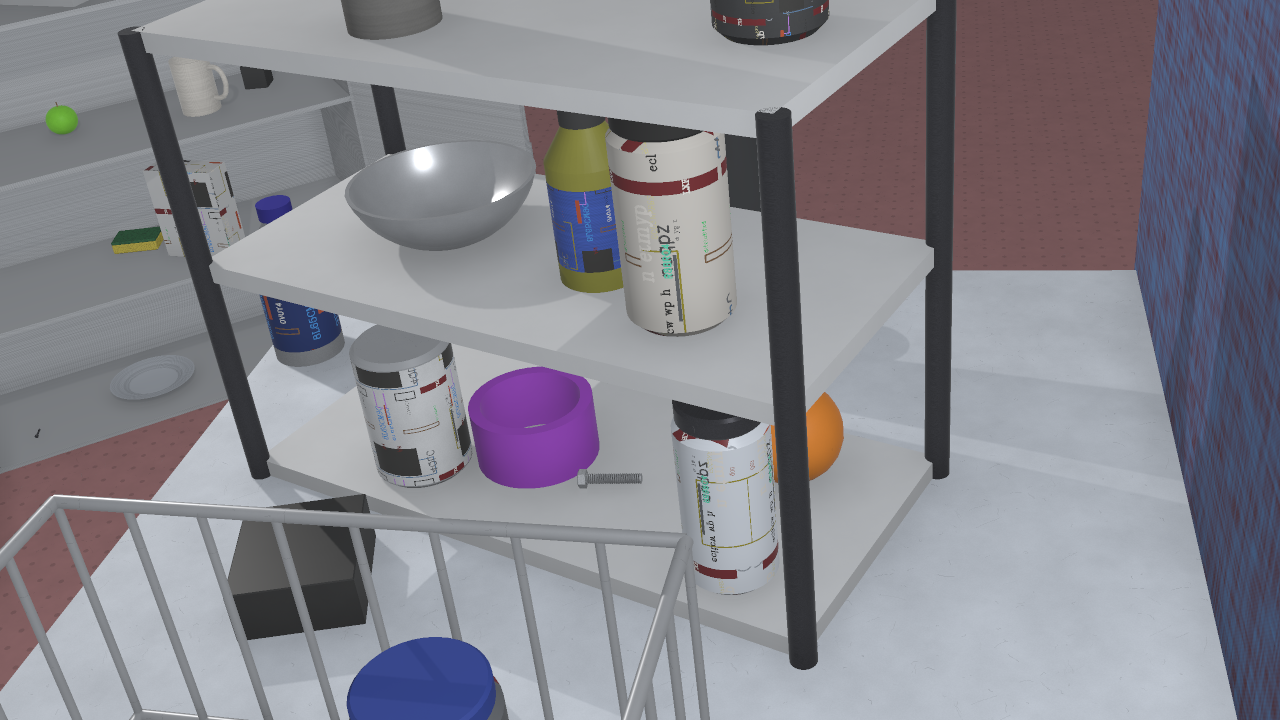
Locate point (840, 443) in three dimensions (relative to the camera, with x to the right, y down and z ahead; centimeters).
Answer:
(14.1, 5.9, 98.4)

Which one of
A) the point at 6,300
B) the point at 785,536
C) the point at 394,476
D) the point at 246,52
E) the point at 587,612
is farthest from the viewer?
the point at 6,300

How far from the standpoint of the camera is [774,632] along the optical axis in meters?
0.876

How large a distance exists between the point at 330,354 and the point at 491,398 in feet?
0.822

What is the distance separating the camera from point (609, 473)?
102.4 cm

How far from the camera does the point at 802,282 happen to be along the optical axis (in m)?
0.899

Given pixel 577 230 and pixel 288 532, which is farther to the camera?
pixel 288 532

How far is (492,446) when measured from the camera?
1.024 m

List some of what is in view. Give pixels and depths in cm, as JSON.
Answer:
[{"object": "bolt", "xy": [606, 478], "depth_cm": 102.1}]

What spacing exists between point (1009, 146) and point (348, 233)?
2.975 metres

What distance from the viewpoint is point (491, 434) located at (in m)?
1.018

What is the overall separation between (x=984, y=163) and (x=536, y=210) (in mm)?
2810

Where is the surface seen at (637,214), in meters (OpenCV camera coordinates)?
(-0.001, -0.085, 0.813)

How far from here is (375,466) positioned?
3.540ft

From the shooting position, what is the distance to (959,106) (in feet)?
13.078

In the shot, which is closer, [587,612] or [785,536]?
[785,536]

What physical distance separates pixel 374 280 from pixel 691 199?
0.268 metres

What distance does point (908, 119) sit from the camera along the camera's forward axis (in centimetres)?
394.3
